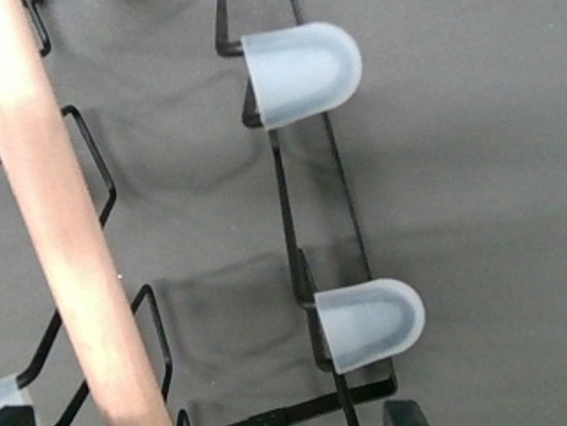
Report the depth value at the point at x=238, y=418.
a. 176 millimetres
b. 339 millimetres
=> b
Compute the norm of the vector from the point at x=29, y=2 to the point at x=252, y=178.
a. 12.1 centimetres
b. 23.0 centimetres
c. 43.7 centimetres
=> a
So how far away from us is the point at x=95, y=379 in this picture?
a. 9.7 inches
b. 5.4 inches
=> b
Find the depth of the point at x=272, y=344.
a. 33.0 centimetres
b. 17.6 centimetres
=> a
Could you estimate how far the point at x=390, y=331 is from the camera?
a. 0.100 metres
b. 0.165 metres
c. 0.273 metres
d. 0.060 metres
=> b
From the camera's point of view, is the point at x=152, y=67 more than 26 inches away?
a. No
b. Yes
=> a
